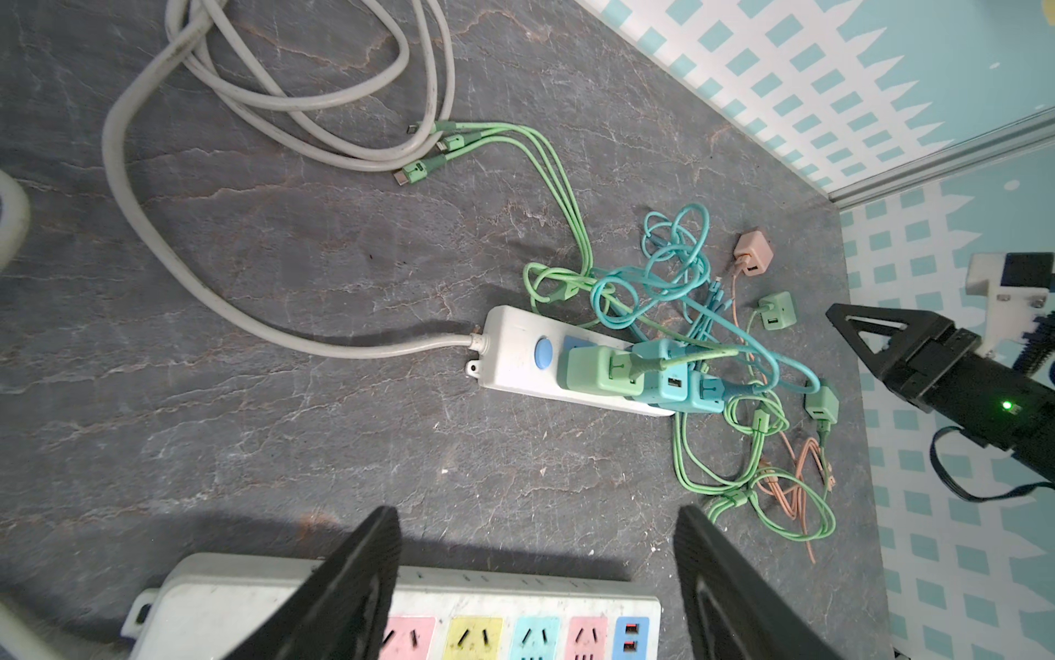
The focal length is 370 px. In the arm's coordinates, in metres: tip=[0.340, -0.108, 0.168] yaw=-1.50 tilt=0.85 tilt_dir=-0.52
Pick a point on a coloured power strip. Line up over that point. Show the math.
Coloured power strip: pixel (228, 594)
Spot straight below the gripper: (391, 458)
Offset right in the image ≈ -0.069 m
Offset up in the image ≈ -0.043 m
Image right, in the arm's axes = (cos(yaw), sin(yaw)) = (cos(-1.50), sin(-1.50)) = (0.071, -0.997)
Image up, in the arm's axes = (-sin(yaw), cos(yaw)) = (0.997, 0.071)
Move = offset right × image right + offset up × image up = -0.069 × (0.071, -0.997) + (-0.043) × (0.997, 0.071) = (-0.048, 0.066) m
Target = tip + move = (0.340, -0.108) + (-0.048, 0.066) = (0.292, -0.042) m
Distance to move = √((-0.048)² + 0.066²) = 0.082 m
Lined up already (within 0.02 m)? 0.082 ≥ 0.02, so no
